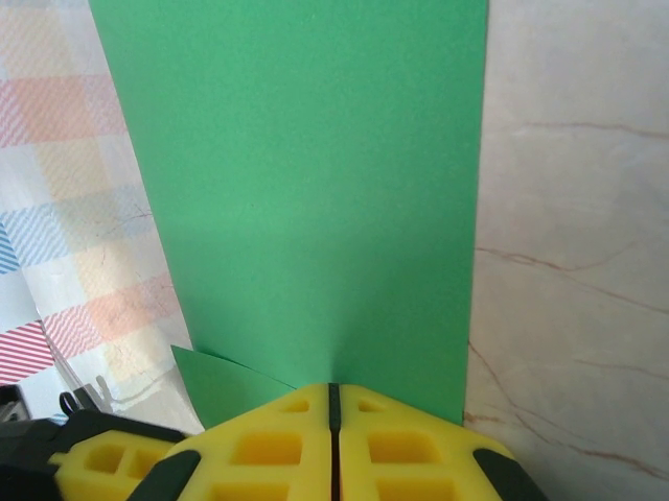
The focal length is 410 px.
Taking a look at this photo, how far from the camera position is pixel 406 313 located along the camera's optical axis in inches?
2.77

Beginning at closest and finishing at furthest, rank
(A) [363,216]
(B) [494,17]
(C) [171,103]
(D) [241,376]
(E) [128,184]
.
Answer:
(B) [494,17]
(A) [363,216]
(C) [171,103]
(D) [241,376]
(E) [128,184]

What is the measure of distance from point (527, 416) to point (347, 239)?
1.55 inches

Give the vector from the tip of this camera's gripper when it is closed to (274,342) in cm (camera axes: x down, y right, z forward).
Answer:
(-1.2, -1.5, 0.9)

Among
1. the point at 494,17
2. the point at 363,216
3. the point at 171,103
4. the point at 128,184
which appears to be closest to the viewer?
the point at 494,17

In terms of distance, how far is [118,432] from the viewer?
0.136m

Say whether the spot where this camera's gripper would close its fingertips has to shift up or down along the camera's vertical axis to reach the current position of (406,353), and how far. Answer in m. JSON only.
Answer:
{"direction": "up", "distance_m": 0.017}

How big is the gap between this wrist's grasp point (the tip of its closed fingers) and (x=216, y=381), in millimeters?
55

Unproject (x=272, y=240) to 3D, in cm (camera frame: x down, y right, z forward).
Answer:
(-0.2, -1.2, 8.7)

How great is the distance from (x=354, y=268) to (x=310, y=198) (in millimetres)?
15

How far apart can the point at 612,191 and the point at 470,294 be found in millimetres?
23

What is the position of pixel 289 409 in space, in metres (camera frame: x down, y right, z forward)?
(0.030, -0.008, 0.077)

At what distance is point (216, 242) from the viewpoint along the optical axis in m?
0.103

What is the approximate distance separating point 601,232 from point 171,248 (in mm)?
107

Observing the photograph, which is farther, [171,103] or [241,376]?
[241,376]

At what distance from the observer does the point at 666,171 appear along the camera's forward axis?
0.040 m

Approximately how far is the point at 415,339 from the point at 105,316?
24.4cm

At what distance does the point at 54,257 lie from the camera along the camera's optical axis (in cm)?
32.5

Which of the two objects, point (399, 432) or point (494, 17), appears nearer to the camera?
point (494, 17)

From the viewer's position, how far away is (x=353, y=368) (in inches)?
3.36

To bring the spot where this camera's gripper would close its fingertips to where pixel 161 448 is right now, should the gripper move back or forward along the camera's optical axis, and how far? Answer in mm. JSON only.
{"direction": "forward", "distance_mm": 43}

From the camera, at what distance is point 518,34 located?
45 millimetres

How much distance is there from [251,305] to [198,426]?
116 millimetres

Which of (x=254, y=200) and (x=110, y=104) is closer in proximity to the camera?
(x=254, y=200)

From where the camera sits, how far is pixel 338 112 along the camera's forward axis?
64mm

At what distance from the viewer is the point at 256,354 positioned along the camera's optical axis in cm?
11.0

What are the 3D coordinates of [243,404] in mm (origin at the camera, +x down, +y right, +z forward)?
(47, -27, 126)
